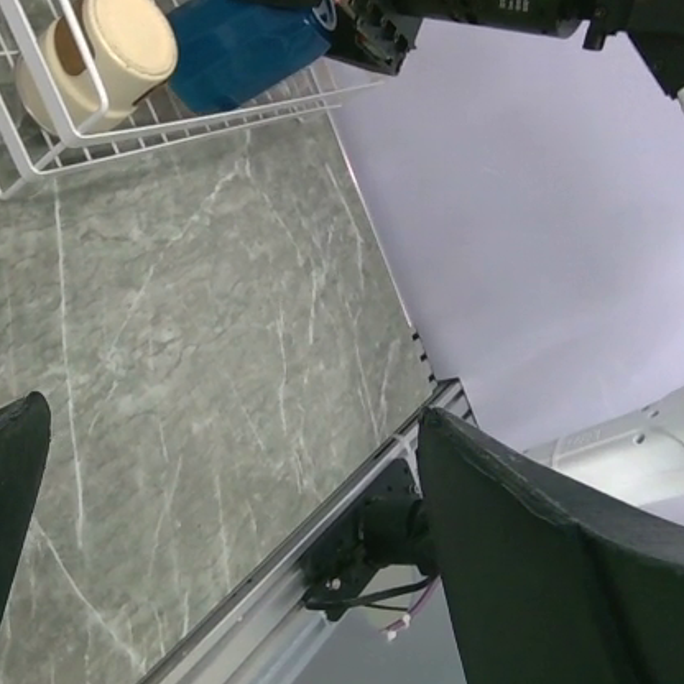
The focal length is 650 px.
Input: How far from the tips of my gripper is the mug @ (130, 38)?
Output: about 31.4 centimeters
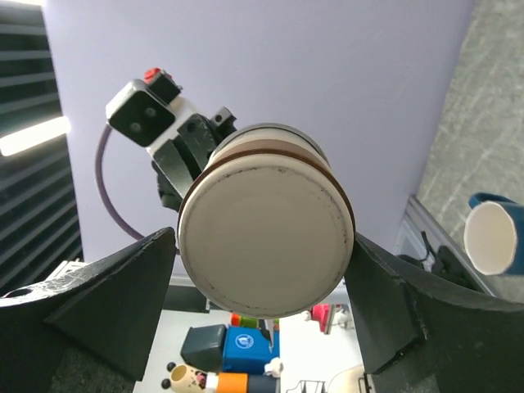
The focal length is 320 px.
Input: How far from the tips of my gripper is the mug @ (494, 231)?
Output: about 33.6 centimeters
